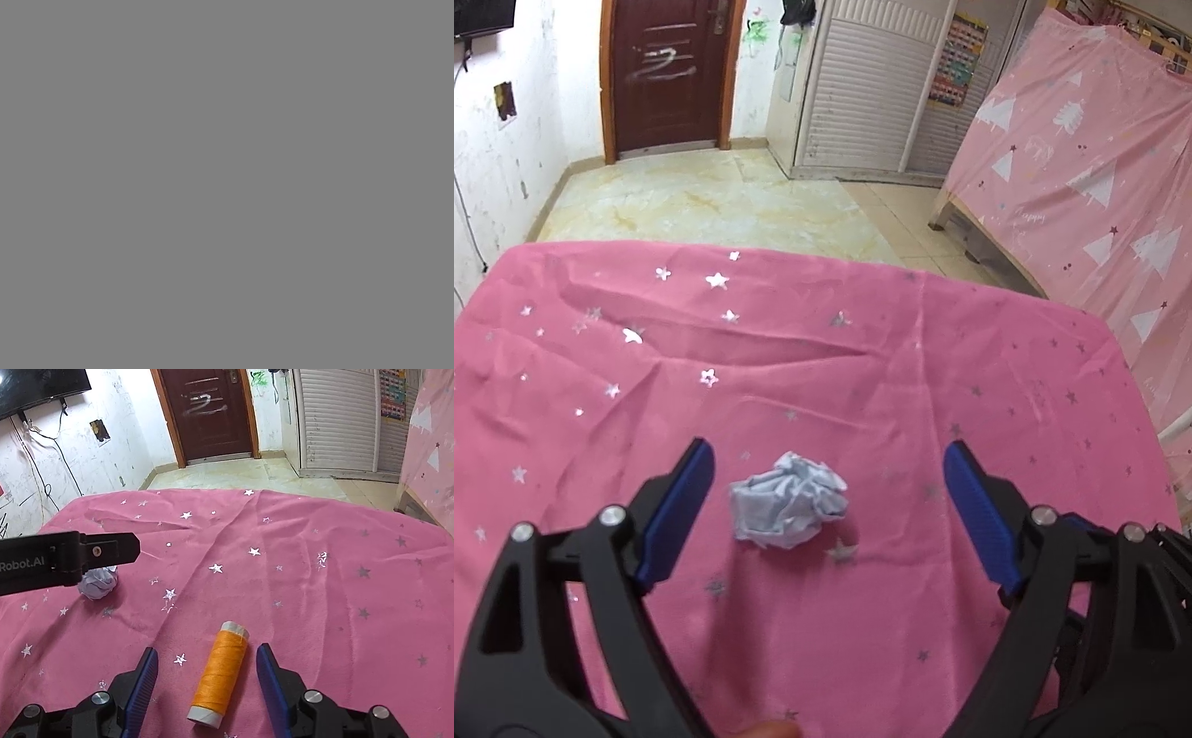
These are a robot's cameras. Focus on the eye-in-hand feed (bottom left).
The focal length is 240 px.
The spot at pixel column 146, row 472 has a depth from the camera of 239.1 centimeters.
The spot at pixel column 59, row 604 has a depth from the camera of 17.7 centimeters.
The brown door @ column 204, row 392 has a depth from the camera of 206.0 centimeters.
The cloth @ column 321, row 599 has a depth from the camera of 15.0 centimeters.
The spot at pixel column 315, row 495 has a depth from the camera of 176.5 centimeters.
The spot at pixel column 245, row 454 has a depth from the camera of 252.3 centimeters.
